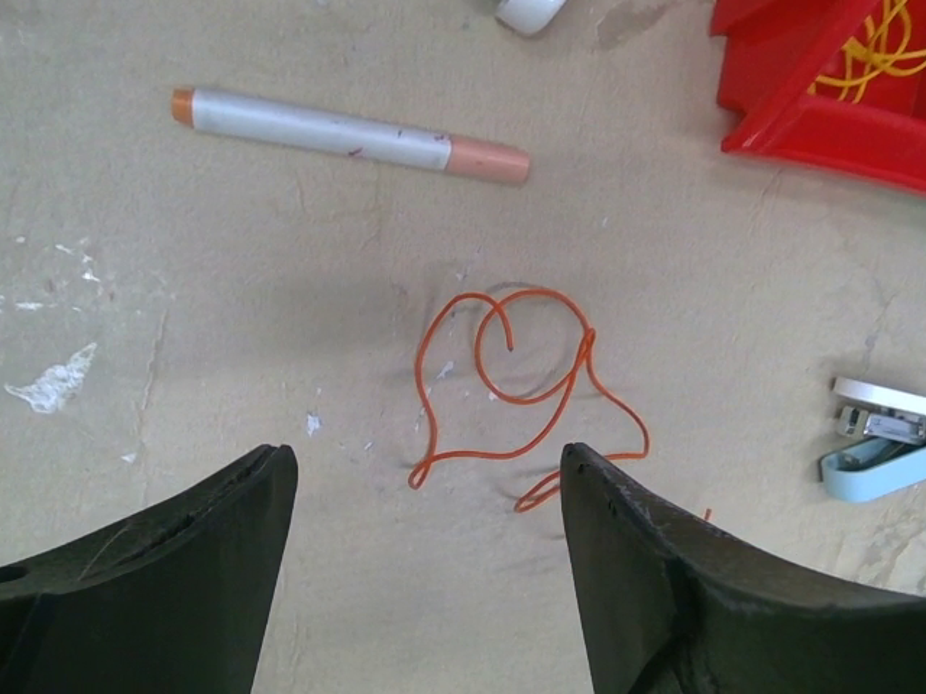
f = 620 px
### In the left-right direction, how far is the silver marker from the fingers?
With respect to the gripper tips, the lateral displacement of the silver marker is 3.0 cm to the left.

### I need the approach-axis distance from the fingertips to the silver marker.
To be level with the silver marker, the gripper must still advance 11.7 cm.

